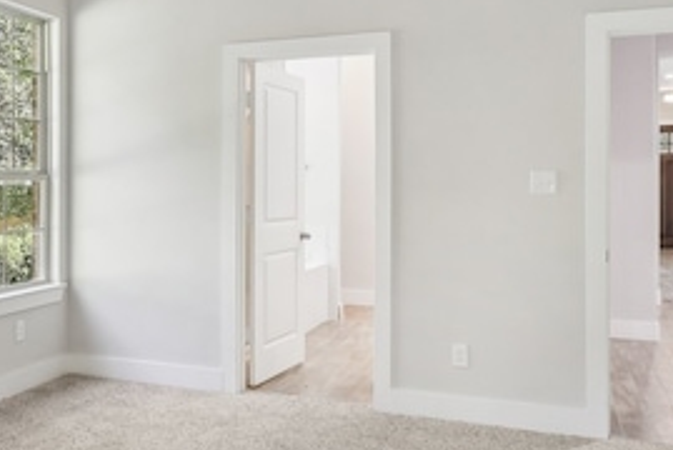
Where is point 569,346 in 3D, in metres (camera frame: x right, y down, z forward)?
(1.13, 0.61, 4.10)

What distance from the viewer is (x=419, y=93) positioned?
4.28 m

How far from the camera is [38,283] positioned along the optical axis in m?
4.72

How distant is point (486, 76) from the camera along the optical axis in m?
4.18

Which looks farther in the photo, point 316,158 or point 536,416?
point 316,158

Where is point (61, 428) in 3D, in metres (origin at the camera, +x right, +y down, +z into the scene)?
(-1.40, 1.03, 3.79)

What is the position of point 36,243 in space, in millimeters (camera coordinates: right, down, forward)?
(-1926, 122, 4763)

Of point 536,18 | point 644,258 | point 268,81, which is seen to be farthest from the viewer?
point 644,258

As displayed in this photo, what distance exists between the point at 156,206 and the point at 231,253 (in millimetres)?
582

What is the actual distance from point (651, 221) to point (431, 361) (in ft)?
11.5

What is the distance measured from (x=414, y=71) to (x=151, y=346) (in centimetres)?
229

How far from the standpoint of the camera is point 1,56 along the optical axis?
4396 millimetres

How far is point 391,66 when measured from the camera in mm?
4300

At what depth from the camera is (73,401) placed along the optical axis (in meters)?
4.27

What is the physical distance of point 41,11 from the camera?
4.58 metres

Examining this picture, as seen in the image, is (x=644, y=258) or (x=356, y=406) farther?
(x=644, y=258)

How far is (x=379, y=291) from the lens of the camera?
433cm

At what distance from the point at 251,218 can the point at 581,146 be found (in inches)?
74.2

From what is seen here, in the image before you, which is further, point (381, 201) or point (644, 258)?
point (644, 258)

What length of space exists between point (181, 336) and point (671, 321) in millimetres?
4901

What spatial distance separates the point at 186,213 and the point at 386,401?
5.27ft

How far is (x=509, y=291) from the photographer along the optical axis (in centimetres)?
418

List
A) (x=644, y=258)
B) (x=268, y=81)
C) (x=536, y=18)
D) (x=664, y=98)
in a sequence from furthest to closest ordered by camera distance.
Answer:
1. (x=664, y=98)
2. (x=644, y=258)
3. (x=268, y=81)
4. (x=536, y=18)
